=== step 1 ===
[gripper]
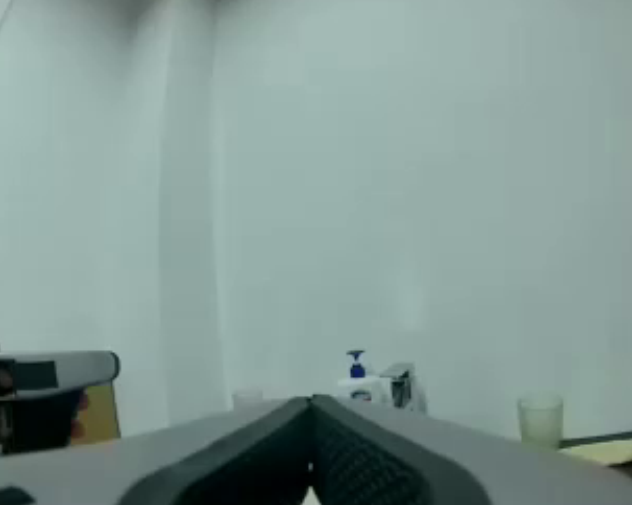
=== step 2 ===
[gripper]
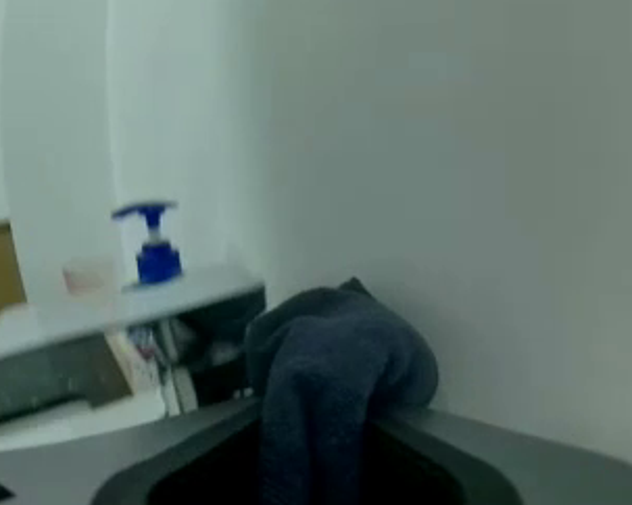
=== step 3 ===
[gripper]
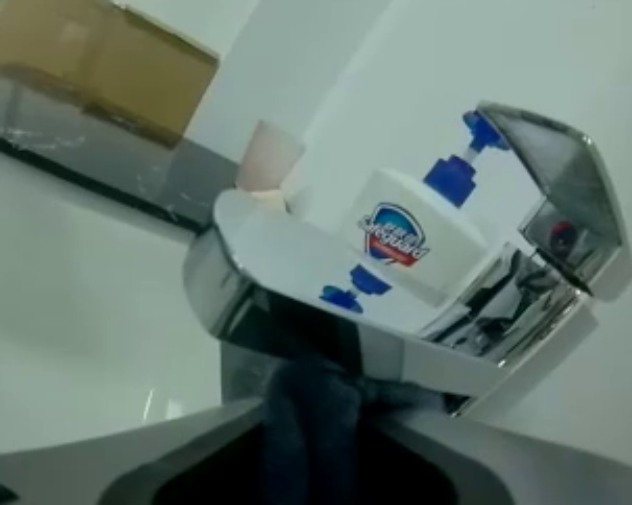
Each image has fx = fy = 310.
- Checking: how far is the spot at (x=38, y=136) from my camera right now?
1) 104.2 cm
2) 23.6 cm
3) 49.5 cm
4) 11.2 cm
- 2)
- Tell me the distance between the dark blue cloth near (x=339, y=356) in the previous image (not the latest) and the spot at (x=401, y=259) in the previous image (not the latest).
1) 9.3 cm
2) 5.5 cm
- 2)
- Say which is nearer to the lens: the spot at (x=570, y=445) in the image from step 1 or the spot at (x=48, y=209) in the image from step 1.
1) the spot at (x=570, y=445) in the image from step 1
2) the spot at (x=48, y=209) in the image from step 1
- 1)
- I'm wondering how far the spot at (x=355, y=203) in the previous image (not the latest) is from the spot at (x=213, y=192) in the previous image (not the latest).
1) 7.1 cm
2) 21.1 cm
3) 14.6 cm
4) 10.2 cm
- 3)
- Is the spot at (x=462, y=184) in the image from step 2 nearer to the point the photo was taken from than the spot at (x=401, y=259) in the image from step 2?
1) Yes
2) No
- 1)
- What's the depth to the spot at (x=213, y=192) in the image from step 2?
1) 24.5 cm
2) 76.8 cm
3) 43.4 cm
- 1)
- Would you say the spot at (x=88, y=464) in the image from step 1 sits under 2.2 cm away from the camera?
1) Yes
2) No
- 2)
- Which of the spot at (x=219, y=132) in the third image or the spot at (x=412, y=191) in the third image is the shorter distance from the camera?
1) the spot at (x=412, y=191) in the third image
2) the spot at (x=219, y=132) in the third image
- 1)
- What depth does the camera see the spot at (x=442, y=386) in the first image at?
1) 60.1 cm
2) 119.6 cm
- 1)
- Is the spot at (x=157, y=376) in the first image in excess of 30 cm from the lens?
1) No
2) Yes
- 2)
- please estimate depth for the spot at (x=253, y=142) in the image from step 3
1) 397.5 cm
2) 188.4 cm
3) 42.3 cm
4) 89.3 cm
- 3)
